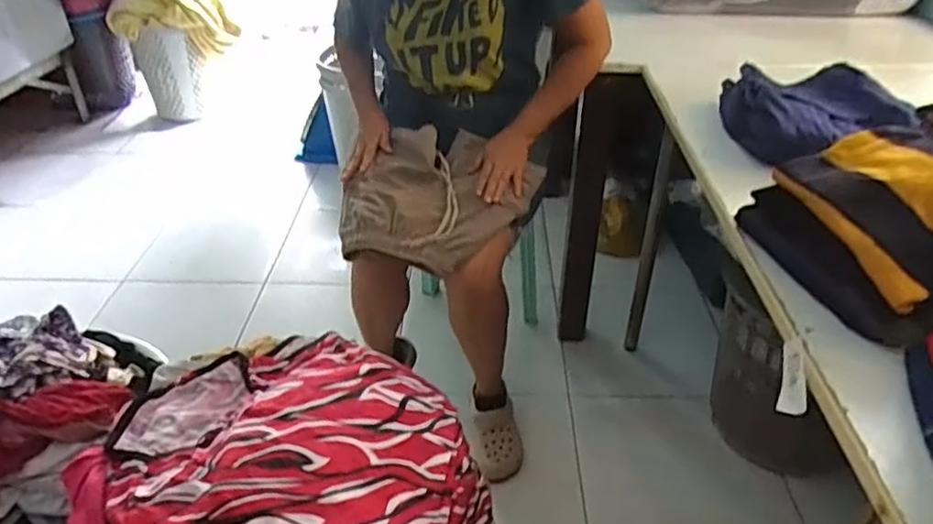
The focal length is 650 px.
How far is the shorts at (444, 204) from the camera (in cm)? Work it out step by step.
Edges: (343, 187), (540, 187)
Actual size ≈ 33.3 cm
Size in the image = 540 - 343 = 197 px
Depth = focal length * actual size / size in the image = 650 * 33.3 / 197 = 109.9 cm
